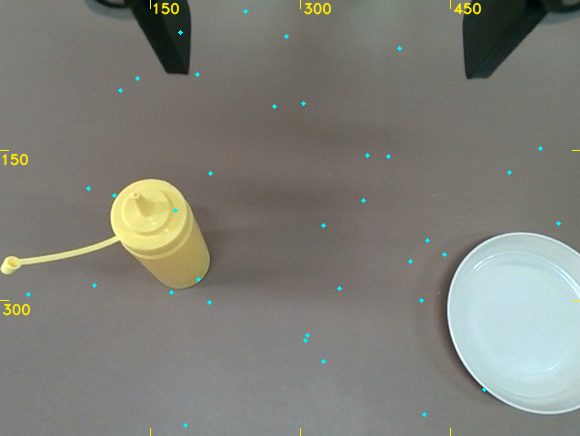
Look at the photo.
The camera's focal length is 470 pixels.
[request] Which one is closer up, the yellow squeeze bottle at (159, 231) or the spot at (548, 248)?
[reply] yellow squeeze bottle at (159, 231)
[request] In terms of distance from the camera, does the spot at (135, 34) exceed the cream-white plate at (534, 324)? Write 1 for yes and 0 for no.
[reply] 1
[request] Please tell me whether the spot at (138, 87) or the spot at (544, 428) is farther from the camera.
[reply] spot at (138, 87)
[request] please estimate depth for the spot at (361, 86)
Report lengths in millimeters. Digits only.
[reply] 620
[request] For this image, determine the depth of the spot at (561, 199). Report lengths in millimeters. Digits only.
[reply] 583
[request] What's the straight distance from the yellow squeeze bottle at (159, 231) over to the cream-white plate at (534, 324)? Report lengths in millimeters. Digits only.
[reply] 429
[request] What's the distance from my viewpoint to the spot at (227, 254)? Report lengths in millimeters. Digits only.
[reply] 536
